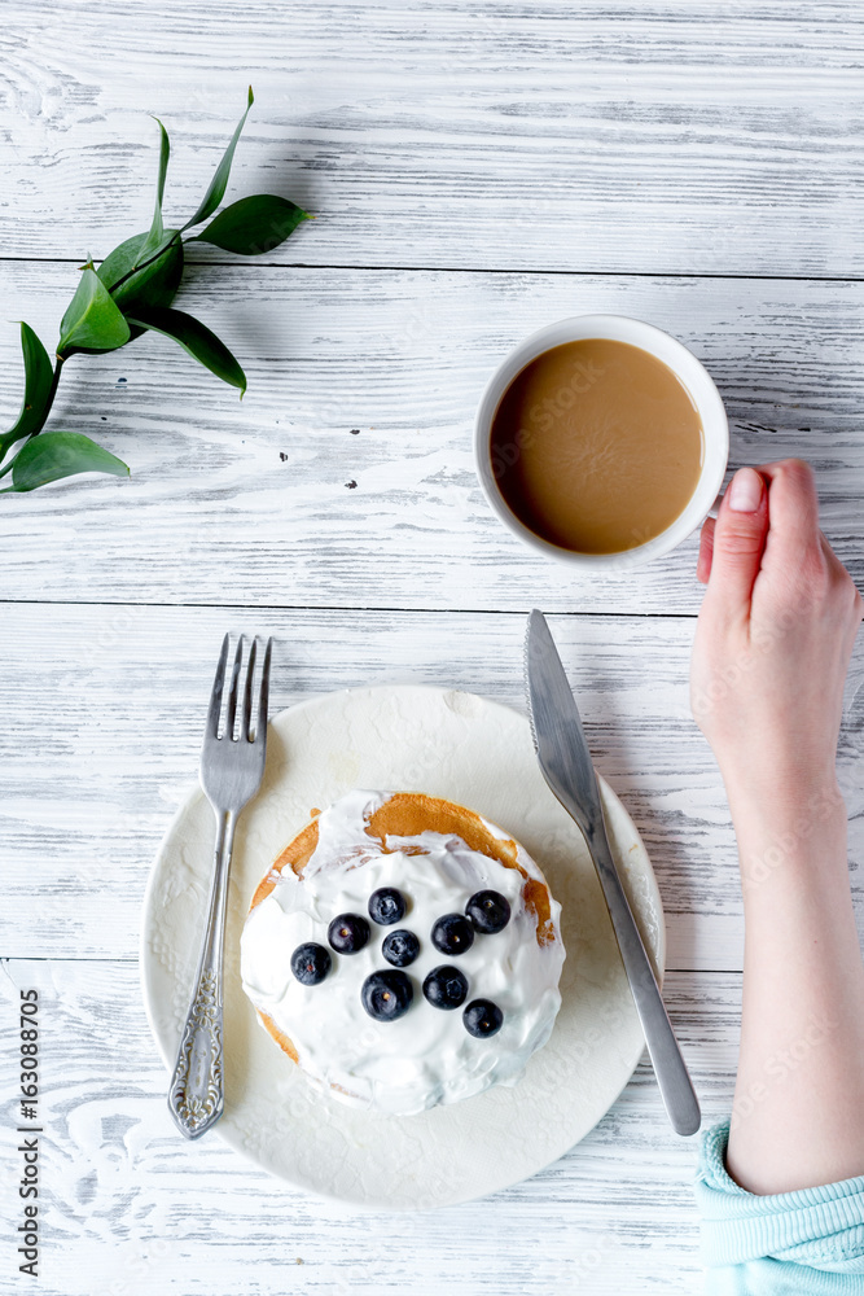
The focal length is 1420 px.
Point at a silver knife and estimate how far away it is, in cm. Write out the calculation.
Location: (591, 823)
Endpoints: (529, 617), (688, 1130)
Span in the image = √((688 - 529)² + (1130 - 617)²) = 537 px
Physical span ≈ 21.4 cm
Depth = focal length · physical span / span in the image = 1420 · 21.4 / 537 = 56.6 cm
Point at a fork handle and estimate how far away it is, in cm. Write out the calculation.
Location: (205, 1010)
Endpoints: (192, 1137), (226, 815)
Span in the image = √((226 - 192)² + (1137 - 815)²) = 324 px
Physical span ≈ 12.6 cm
Depth = focal length · physical span / span in the image = 1420 · 12.6 / 324 = 55.2 cm
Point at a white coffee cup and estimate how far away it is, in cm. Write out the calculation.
Location: (679, 370)
Endpoints: (505, 359), (713, 499)
Span in the image = √((713 - 505)² + (499 - 359)²) = 251 px
Physical span ≈ 9.7 cm
Depth = focal length · physical span / span in the image = 1420 · 9.7 / 251 = 54.9 cm
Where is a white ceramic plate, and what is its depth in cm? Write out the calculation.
Location: (507, 797)
Endpoints: (355, 692), (452, 1202)
Span in the image = √((452 - 355)² + (1202 - 692)²) = 519 px
Physical span ≈ 20.6 cm
Depth = focal length · physical span / span in the image = 1420 · 20.6 / 519 = 56.4 cm
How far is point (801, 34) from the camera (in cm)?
59.4
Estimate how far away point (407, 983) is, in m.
0.499
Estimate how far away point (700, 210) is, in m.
0.596
